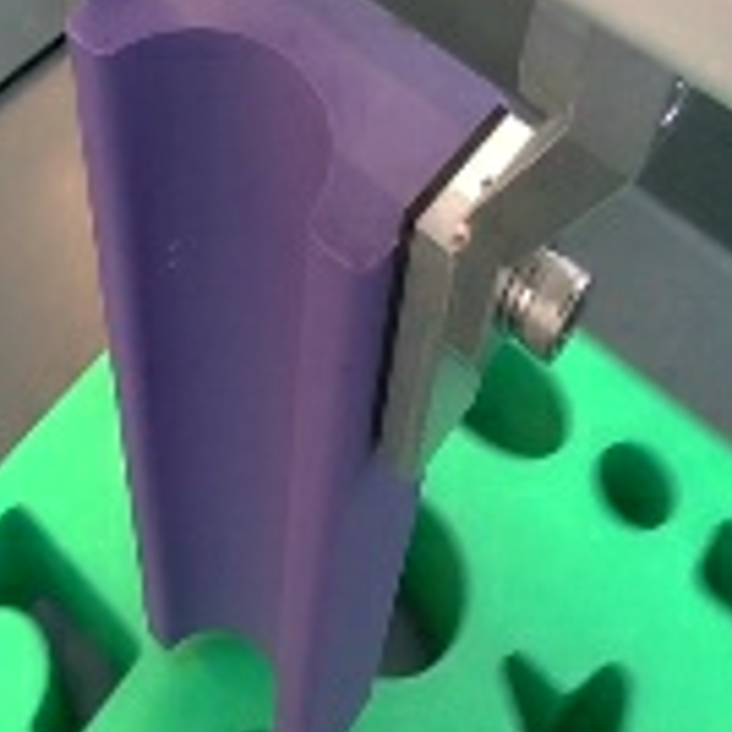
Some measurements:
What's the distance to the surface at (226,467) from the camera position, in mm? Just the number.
181
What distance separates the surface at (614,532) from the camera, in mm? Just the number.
295
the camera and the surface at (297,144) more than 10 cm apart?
Yep
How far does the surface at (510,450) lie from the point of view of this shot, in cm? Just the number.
35.6
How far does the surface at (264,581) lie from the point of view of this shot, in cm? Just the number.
20.0
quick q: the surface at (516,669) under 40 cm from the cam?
Yep
